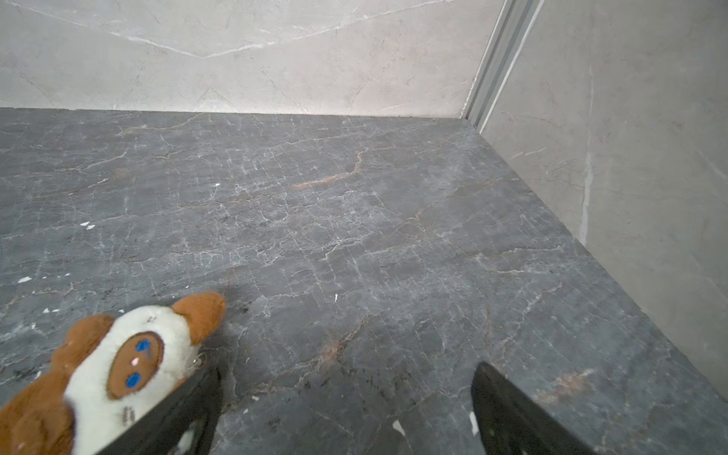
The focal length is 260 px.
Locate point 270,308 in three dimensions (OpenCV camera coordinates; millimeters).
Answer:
(-63, 56, 189)

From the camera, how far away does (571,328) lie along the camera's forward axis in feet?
0.662

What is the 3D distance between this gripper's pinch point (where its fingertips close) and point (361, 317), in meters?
0.097

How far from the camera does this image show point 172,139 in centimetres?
32.0

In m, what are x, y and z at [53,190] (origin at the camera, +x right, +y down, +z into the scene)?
(-0.291, -0.033, 0.244)

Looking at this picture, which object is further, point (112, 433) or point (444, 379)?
point (444, 379)

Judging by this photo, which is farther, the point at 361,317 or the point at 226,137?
the point at 226,137

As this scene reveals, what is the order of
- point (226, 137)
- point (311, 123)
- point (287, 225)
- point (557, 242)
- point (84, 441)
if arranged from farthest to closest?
point (311, 123), point (226, 137), point (557, 242), point (287, 225), point (84, 441)

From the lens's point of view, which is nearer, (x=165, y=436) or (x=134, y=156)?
(x=165, y=436)

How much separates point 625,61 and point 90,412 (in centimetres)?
48.7

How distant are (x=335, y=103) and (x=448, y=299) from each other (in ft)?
1.090

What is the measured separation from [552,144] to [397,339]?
0.329m

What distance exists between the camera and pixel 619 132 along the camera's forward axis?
274mm

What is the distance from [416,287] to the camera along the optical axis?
0.213 m

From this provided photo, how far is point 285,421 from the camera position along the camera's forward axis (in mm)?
146

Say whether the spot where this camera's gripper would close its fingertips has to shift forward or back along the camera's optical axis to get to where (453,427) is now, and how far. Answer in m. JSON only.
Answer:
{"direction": "forward", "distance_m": 0.058}

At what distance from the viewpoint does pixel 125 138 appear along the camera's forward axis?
1.022 ft

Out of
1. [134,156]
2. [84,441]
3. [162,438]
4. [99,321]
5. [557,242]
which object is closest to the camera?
[162,438]

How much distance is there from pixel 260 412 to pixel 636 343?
0.281 m

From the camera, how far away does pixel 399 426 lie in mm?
151

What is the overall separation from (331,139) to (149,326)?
11.31 inches

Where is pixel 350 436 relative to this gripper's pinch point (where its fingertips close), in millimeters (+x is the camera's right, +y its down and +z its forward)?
(-4, 61, 50)

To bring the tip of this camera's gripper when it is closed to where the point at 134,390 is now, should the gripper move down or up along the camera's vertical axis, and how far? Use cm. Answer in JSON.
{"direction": "down", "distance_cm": 2.0}

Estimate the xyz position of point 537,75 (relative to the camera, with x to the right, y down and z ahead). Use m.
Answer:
(0.246, -0.193, 0.345)

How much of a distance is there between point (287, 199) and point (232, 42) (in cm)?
23.8

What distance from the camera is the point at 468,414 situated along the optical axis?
0.519 ft

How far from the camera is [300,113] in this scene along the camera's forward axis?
0.401 metres
